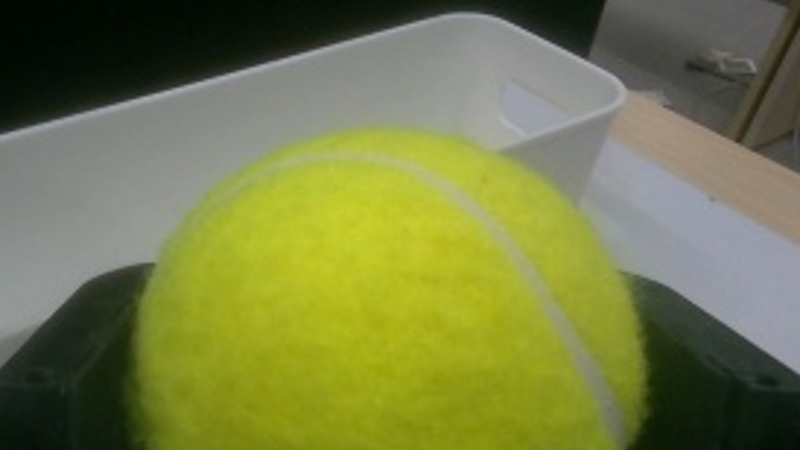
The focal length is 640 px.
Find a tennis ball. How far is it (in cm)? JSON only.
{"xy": [386, 384], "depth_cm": 6.6}
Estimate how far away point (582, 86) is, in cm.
25.4
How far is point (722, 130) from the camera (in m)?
1.63
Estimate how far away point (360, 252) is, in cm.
6.8
